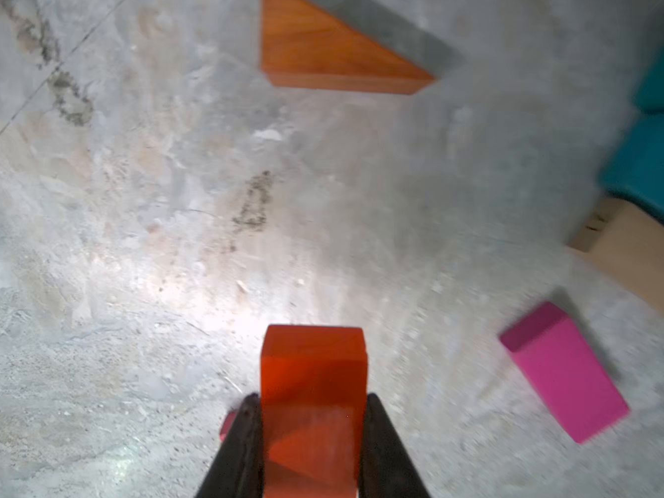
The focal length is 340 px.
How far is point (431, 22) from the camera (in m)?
0.136
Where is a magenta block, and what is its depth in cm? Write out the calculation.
Pixel: (551, 353)
Endpoints: (526, 317), (606, 427)
Span in pixels = sqrt((606 - 526)**2 + (427 - 317)**2) = 136 px
Real span ~ 6.6 cm
Depth = focal length * real span / span in pixels = 340 * 6.6 / 136 = 16.5 cm
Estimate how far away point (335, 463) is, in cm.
8.4
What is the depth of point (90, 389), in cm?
16.5
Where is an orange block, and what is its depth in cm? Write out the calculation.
Pixel: (312, 359)
Endpoints: (262, 420), (362, 424)
Span in pixels = sqrt((362 - 262)**2 + (424 - 420)**2) = 100 px
Real span ~ 2.4 cm
Depth = focal length * real span / span in pixels = 340 * 2.4 / 100 = 8.2 cm
